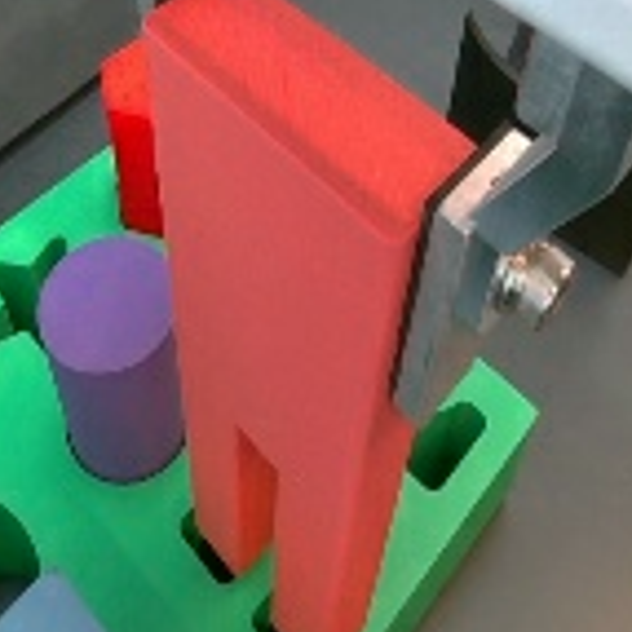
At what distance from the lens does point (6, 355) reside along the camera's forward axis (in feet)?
0.945

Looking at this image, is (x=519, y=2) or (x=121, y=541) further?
(x=121, y=541)

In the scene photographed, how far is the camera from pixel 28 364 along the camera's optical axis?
0.286 metres

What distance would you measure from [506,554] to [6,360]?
0.228m

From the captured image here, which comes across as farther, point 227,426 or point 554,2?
point 227,426

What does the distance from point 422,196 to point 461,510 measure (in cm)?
17.2

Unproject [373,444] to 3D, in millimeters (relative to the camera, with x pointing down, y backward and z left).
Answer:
(20, -142, -12)

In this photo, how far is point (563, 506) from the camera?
0.326 m

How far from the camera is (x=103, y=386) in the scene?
0.228 metres

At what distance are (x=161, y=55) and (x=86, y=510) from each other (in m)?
0.163

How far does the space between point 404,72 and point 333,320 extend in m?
0.395

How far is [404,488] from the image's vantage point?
267 millimetres

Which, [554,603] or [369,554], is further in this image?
[554,603]

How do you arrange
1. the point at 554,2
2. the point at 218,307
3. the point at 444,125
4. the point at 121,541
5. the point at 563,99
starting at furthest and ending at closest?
the point at 121,541 → the point at 218,307 → the point at 444,125 → the point at 563,99 → the point at 554,2

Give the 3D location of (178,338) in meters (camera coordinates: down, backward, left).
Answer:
(0.004, -0.181, 0.036)

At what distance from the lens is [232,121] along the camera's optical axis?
124 millimetres

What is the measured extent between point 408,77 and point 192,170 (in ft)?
1.240

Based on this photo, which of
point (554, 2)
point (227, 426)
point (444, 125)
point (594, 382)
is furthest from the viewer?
point (594, 382)

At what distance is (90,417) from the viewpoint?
238mm

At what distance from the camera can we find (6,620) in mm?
179

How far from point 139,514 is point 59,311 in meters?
0.064

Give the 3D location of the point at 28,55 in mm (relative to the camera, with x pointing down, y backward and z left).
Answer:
(-125, -438, 184)

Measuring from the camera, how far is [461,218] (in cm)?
10.5
